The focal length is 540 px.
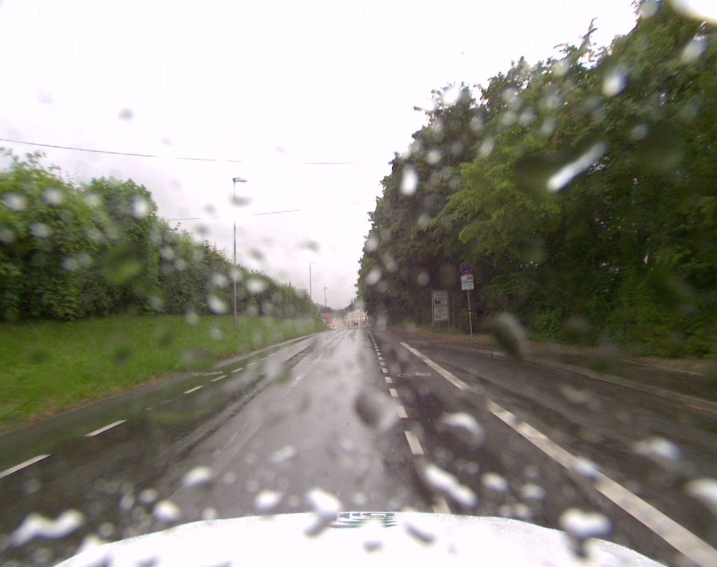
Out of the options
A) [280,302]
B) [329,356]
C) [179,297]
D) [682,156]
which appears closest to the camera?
[682,156]

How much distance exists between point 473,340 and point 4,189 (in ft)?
58.5

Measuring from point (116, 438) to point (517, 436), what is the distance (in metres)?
13.5

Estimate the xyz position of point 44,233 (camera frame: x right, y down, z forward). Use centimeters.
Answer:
(-682, -105, 1153)

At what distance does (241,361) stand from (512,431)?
16.0m

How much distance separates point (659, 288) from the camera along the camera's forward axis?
13.3 meters

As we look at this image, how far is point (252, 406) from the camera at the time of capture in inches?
336

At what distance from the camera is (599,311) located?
638 inches

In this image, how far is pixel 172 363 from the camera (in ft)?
46.6

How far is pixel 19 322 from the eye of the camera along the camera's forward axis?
11.8 meters

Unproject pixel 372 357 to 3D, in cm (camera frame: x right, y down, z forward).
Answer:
(43, 240, 1750)

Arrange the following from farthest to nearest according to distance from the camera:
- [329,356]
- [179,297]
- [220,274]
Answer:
[220,274] → [179,297] → [329,356]

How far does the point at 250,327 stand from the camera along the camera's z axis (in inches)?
1124

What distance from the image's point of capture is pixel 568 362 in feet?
44.4

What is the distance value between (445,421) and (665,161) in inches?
309

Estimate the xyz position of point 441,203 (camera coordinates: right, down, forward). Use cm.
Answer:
(379, -362, 2527)

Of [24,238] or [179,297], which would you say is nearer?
[24,238]

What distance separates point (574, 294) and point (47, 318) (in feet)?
52.4

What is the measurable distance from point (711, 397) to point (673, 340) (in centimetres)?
486

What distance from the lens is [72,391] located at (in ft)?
30.6

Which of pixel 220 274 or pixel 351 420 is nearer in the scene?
pixel 351 420

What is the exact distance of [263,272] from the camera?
143 feet

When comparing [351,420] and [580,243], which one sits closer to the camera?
[351,420]
